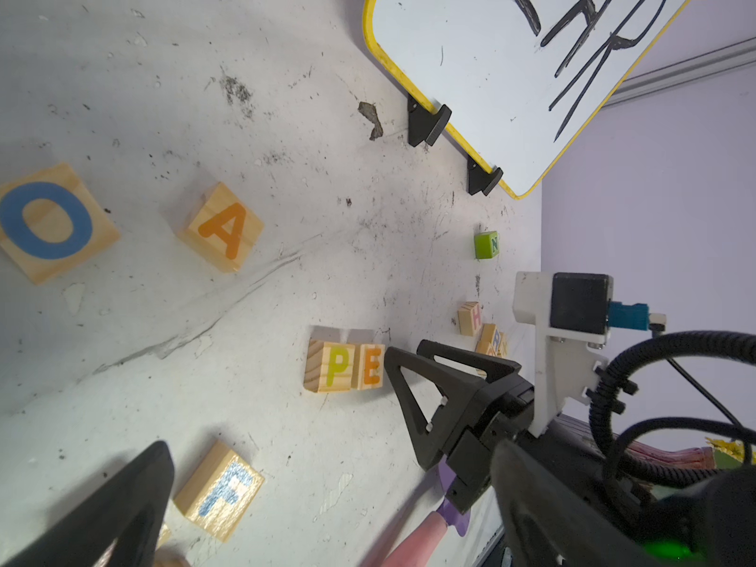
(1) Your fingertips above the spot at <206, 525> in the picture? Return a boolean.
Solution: true
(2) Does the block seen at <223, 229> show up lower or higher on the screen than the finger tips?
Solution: higher
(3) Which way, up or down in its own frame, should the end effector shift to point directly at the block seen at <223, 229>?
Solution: up
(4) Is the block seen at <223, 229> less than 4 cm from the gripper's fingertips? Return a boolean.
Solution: false
